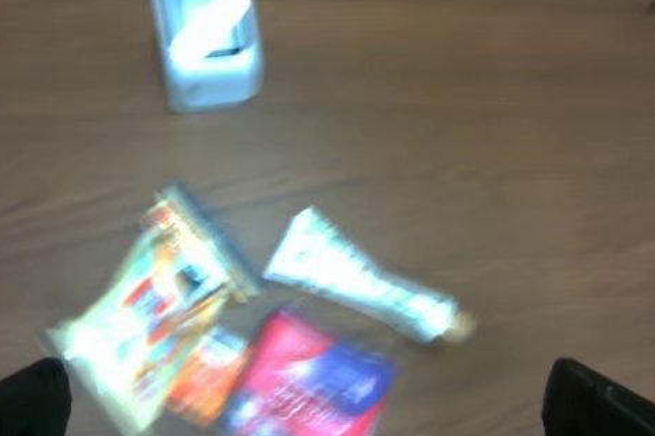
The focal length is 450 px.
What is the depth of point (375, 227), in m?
0.527
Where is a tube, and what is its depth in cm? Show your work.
Pixel: (317, 263)
Edge pixels: (284, 240), (470, 333)
Size in the image = sqrt((470 - 284)**2 + (333 - 240)**2) = 208 px
True size ~ 24.1 cm
Depth = focal length * true size / size in the image = 450 * 24.1 / 208 = 52.1 cm
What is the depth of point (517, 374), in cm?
52.0
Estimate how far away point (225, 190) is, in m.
0.500
